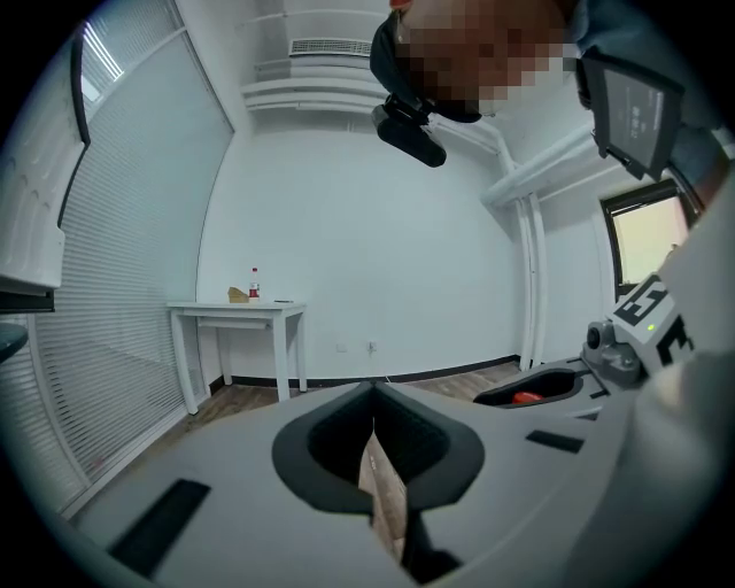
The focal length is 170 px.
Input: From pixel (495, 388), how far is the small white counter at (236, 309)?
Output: 102.7 cm
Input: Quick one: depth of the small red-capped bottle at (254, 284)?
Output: 97.4 cm
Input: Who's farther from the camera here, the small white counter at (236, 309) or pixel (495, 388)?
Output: the small white counter at (236, 309)
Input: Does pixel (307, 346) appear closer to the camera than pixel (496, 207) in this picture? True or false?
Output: true
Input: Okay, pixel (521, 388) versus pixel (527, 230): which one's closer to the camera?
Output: pixel (521, 388)
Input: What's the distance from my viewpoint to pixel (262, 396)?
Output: 112.6 cm
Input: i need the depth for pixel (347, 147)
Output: 144.2 cm
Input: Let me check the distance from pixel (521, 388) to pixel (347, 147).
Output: 209.8 cm
